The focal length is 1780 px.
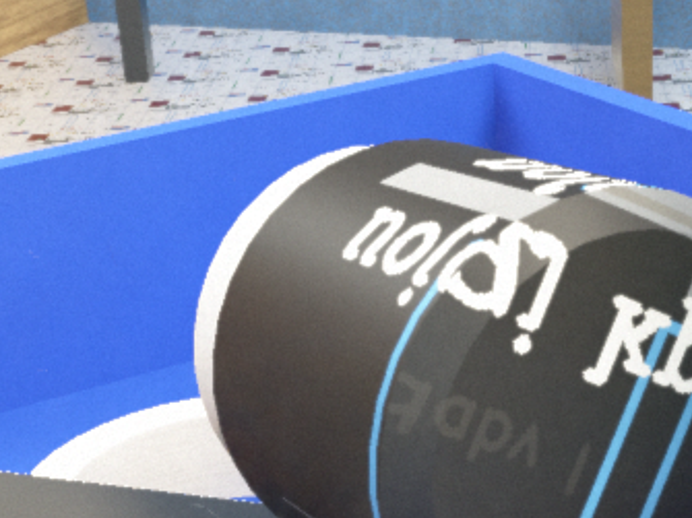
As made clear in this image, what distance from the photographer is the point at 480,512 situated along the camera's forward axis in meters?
0.275

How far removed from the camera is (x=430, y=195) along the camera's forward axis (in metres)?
0.301

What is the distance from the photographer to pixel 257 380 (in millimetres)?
314

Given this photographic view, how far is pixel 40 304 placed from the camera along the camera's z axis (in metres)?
0.511

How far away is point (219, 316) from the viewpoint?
33.1 cm

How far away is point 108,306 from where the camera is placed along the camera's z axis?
52.2 cm

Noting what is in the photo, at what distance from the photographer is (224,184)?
0.529 meters

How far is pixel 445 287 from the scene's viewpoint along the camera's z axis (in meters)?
0.272

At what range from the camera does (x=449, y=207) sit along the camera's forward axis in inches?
11.51
